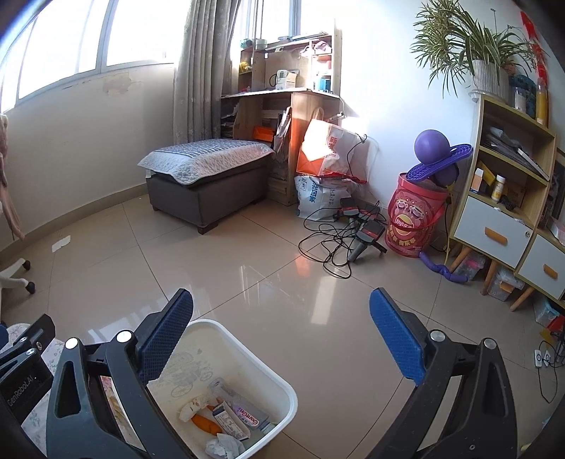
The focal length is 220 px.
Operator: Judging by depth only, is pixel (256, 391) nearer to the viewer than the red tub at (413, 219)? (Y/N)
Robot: Y
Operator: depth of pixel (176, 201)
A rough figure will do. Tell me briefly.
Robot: The z-distance from the camera to pixel (176, 201) is 1020 millimeters.
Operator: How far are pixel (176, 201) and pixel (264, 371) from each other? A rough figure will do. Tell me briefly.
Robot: The real-world distance between pixel (176, 201) and pixel (264, 371) is approximately 990 millimeters.
